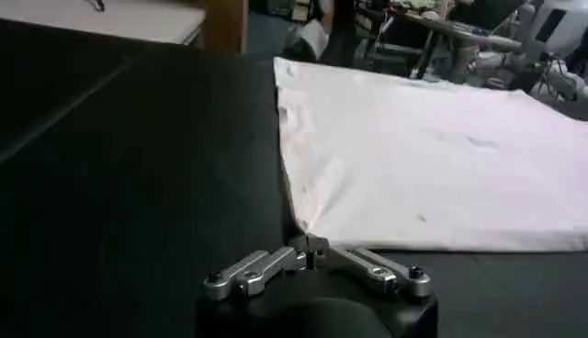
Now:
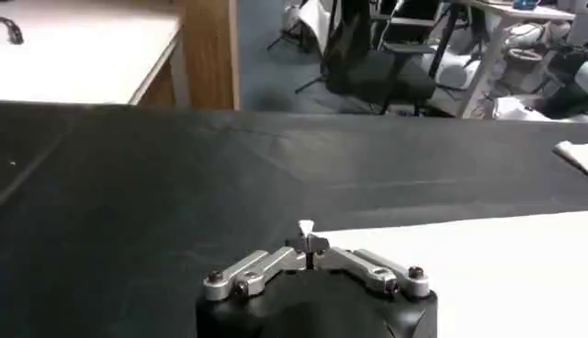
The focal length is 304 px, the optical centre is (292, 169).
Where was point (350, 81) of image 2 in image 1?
hidden
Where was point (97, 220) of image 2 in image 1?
[172, 80]
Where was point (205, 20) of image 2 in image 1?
[223, 16]
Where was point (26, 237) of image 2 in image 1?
[140, 80]
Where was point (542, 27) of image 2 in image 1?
[503, 55]
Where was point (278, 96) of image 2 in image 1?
hidden
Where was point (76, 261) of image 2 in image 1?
[165, 89]
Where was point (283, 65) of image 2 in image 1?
hidden
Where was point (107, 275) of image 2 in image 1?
[181, 94]
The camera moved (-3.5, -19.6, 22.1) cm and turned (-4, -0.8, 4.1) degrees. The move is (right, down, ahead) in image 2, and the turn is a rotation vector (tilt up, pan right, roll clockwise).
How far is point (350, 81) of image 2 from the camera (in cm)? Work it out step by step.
Same point in image 1: hidden, so can't triangulate
Estimated depth ≈ 142.2 cm
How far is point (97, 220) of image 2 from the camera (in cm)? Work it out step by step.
Same point in image 1: (172, 80)
Lens distortion: small
Corrected for the turn = (172, 80) rotated by (4, 0.8, -4.1) degrees = (167, 66)
Shift in y = 66 - 220 = -154 px
Pixels from centre = 66 - 169 = -103 px
Depth = (focal length × move down - pixels from centre × move ahead) / shift = (304 × (-19.6) - (-103) × 22.1) / (-154) = (-5958.4 - (-2276.3)) / (-154) = -3682.1 / (-154) = 23.9 cm
